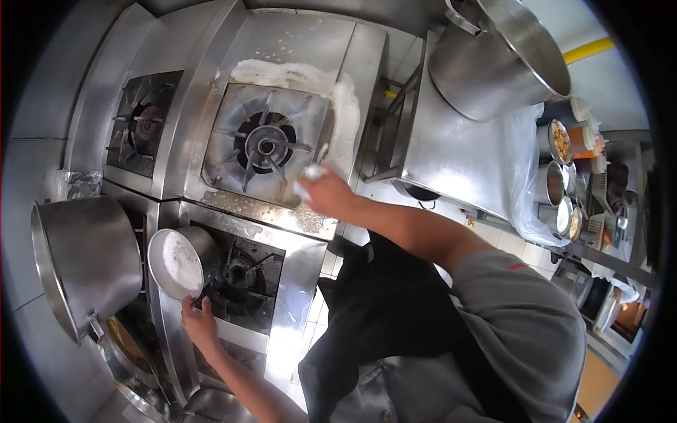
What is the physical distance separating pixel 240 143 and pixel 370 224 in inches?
17.06

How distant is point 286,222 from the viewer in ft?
1.776

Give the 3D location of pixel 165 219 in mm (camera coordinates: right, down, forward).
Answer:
(-484, 7, 503)

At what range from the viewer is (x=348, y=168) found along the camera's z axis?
517mm

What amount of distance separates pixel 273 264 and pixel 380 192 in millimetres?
824

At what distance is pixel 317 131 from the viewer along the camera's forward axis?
51.4 centimetres

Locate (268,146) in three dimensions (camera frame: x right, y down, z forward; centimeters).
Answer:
(-18.5, -21.0, 60.2)

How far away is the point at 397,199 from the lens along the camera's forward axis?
1.194 metres

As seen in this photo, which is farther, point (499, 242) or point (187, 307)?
point (499, 242)

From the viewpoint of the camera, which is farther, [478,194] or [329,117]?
[329,117]

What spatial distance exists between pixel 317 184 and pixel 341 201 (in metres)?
0.064

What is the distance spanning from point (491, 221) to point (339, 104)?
36.67 inches

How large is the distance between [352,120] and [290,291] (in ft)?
1.577

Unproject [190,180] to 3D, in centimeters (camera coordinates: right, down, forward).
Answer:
(-40.3, -10.7, 52.5)

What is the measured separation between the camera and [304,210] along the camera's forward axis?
54.3cm

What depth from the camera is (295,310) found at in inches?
22.74

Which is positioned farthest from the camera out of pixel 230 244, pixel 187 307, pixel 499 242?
pixel 499 242

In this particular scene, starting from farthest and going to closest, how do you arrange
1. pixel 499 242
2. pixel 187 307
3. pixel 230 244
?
pixel 499 242, pixel 230 244, pixel 187 307

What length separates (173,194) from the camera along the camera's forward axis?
498mm

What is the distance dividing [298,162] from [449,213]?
1096 millimetres

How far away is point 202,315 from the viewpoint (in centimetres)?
38.3

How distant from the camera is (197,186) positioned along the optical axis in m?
0.527
